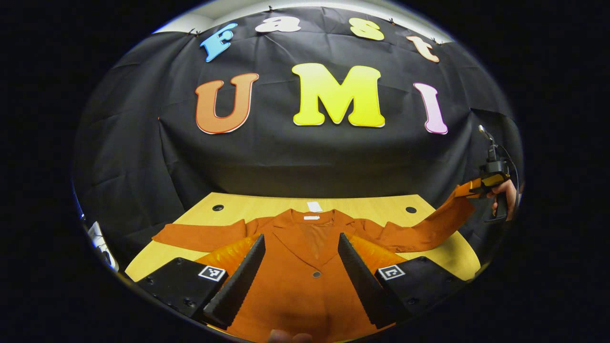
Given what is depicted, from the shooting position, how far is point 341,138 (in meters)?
0.52

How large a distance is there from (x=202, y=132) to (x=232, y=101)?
0.20m

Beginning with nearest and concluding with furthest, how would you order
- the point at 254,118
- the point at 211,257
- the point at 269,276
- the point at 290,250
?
1. the point at 211,257
2. the point at 269,276
3. the point at 290,250
4. the point at 254,118

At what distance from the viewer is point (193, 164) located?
23.89 inches

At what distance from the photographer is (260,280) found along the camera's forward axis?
244mm

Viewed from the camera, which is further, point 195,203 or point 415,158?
point 195,203

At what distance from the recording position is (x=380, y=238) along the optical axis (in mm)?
375

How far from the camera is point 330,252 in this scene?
341mm

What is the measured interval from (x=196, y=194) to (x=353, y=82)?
96.0 centimetres

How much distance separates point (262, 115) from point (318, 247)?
525 mm

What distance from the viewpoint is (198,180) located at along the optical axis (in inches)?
26.20

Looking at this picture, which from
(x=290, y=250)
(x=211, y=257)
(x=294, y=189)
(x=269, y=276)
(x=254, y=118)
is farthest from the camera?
(x=294, y=189)

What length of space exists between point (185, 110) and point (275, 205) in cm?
66.6

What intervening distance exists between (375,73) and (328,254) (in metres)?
0.72

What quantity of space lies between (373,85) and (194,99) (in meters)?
0.77

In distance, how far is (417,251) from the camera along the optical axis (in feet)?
0.98

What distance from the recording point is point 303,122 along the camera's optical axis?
50.6 centimetres

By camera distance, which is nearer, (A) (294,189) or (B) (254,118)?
(B) (254,118)

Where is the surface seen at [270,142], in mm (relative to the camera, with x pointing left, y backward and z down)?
(122, -543, -133)

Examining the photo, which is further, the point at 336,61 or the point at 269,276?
the point at 336,61

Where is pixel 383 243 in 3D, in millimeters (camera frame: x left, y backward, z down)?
(-226, -350, 224)

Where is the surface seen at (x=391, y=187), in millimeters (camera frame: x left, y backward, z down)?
(-401, -614, 70)

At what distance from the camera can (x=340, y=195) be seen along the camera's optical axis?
65.4 cm
